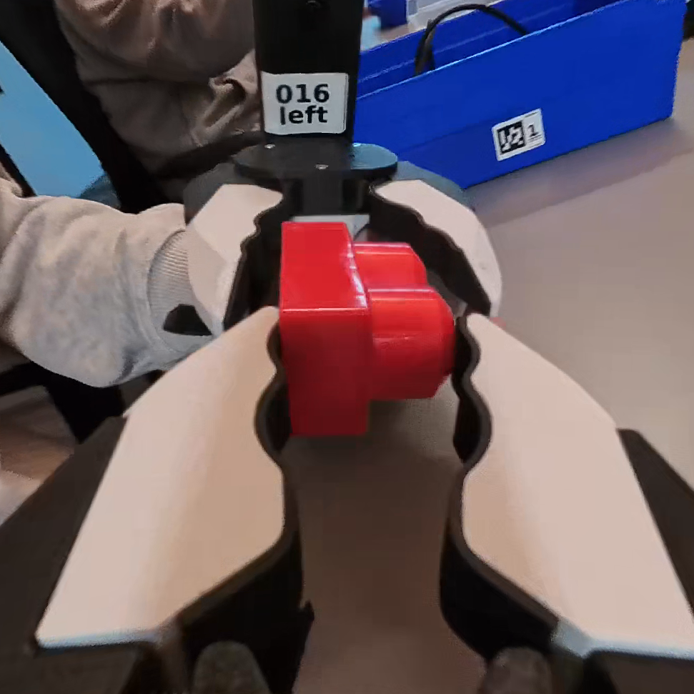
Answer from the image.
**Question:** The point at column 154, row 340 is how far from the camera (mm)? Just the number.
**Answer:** 362

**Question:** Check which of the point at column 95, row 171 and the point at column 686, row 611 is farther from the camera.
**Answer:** point at column 95, row 171

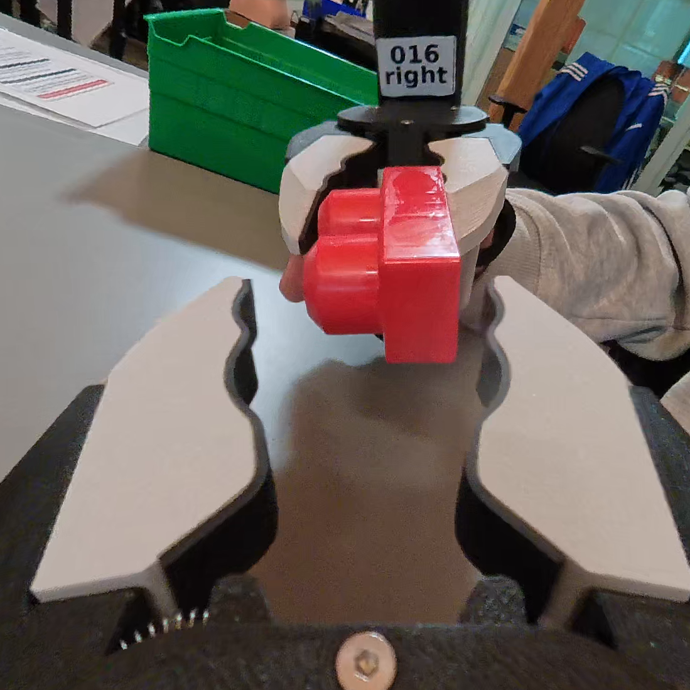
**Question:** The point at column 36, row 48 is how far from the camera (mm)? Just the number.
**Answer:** 556

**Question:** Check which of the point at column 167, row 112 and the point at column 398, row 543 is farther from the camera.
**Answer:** point at column 167, row 112

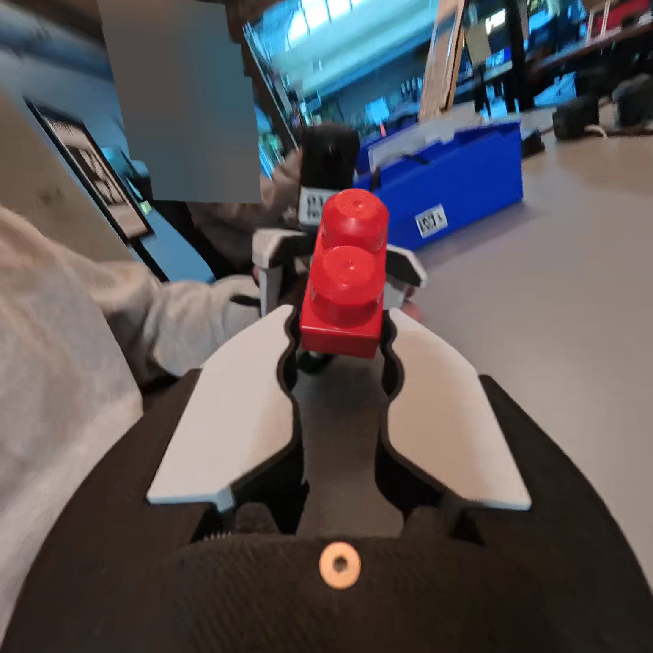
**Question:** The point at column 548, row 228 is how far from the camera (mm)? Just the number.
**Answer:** 378

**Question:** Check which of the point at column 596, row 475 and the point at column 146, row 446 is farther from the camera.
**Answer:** point at column 596, row 475

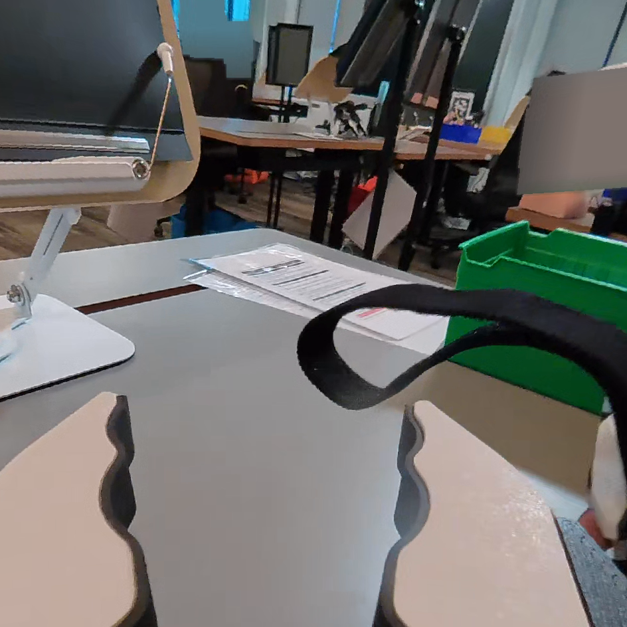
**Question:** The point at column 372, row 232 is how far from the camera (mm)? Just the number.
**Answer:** 1312

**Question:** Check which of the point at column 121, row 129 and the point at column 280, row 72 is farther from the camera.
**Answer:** point at column 280, row 72

